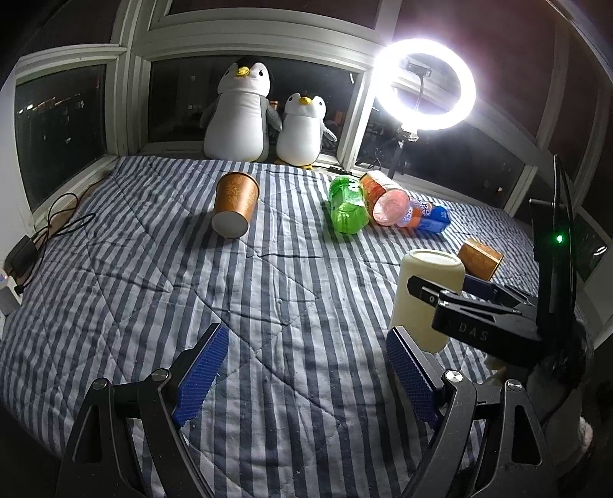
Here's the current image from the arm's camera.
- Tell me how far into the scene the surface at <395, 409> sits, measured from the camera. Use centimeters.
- 19.1 centimeters
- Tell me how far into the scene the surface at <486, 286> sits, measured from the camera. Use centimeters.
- 19.7 centimeters
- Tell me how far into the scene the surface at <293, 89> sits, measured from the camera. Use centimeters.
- 56.0 centimeters
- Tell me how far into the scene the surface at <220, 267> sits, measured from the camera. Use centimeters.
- 28.8 centimeters
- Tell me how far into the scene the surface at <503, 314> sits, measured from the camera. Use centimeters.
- 12.1 centimeters
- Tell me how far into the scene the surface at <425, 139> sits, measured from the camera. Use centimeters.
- 68.4 centimeters
